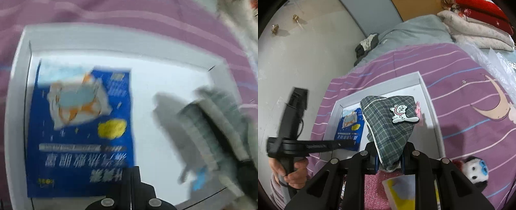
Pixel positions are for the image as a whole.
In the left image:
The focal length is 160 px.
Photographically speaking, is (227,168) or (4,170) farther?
(227,168)

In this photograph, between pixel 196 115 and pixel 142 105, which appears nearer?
pixel 196 115

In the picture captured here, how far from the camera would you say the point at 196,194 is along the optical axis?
0.494 feet

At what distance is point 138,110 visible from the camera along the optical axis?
160mm

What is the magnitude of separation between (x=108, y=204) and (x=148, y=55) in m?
0.159

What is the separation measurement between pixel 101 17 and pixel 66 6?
0.045m

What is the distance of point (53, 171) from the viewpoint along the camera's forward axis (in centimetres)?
10.6

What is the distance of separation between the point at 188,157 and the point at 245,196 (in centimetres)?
8.1

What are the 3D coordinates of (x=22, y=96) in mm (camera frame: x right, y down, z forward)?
(-89, -11, 112)

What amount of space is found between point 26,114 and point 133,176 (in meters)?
0.102

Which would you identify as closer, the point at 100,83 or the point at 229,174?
the point at 229,174

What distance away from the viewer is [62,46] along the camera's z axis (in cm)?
14.1

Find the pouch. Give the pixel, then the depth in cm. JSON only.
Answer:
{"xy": [210, 129], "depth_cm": 12.1}

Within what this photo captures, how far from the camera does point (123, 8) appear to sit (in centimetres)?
18.2

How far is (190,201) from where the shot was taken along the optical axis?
145 millimetres

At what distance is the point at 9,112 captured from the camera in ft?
0.270

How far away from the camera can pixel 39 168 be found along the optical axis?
0.103 meters

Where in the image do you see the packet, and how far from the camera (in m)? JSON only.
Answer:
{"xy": [81, 129], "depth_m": 0.128}

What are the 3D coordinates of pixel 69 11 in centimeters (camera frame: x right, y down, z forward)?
(-6.5, -10.8, 14.7)
